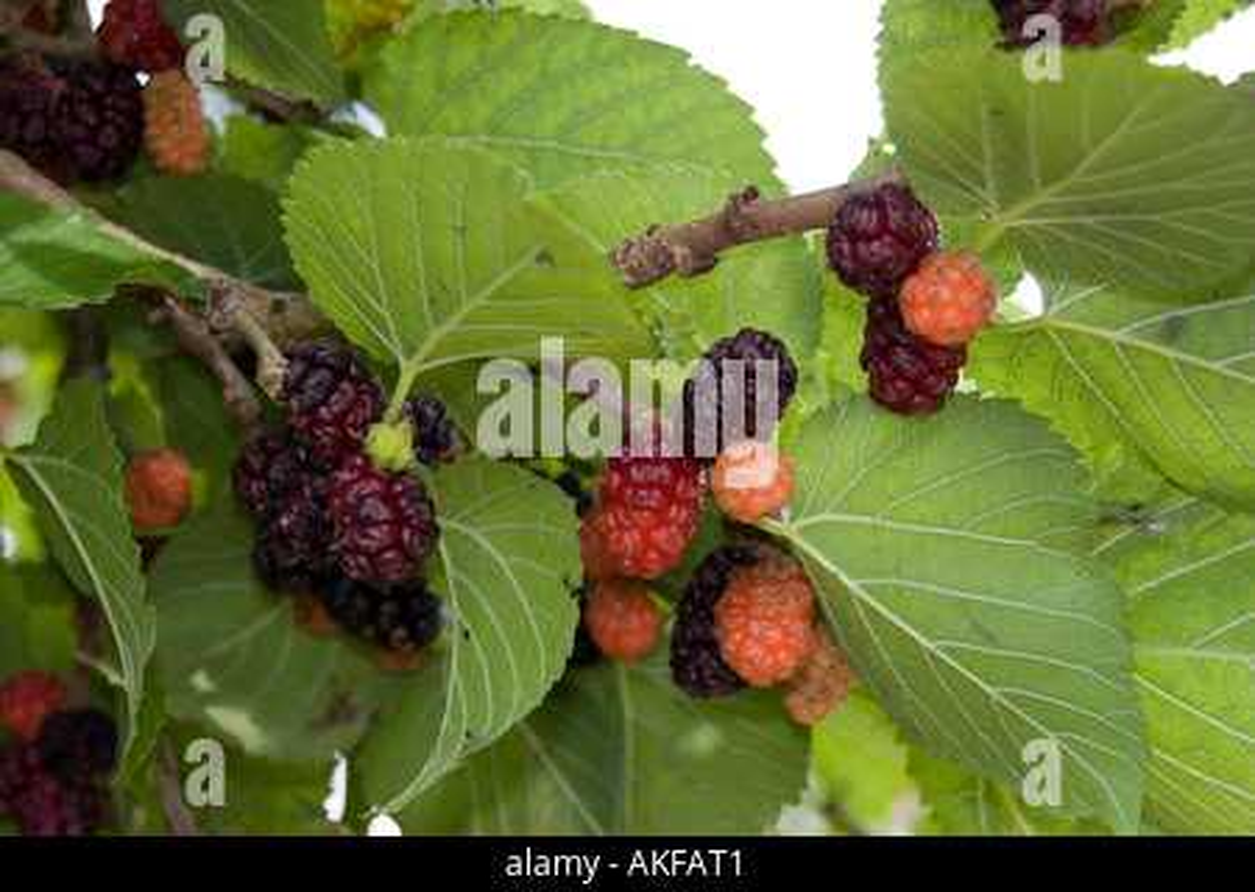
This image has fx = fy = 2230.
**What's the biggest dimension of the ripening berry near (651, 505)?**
1.9 cm

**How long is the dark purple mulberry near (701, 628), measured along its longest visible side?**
2.1 cm

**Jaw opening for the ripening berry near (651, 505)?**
1.3 cm

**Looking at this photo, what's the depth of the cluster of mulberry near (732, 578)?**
30.7 cm

